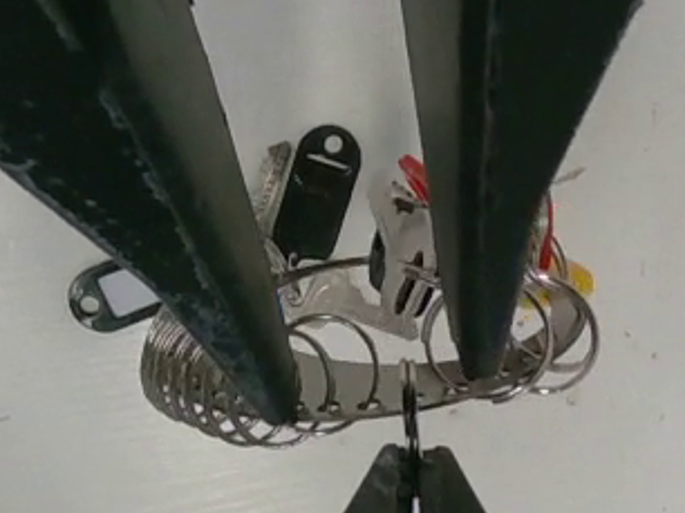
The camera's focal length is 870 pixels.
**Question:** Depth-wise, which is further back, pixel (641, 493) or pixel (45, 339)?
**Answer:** pixel (641, 493)

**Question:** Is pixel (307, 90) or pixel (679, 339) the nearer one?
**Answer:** pixel (307, 90)

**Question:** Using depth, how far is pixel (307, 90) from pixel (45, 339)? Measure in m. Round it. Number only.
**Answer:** 0.12

